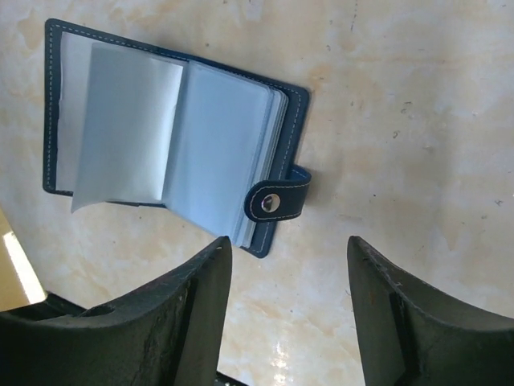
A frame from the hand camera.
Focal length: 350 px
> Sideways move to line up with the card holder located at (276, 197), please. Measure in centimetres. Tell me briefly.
0.7 cm to the left or so.
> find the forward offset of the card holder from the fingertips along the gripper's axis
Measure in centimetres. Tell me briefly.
The card holder: 2.6 cm.
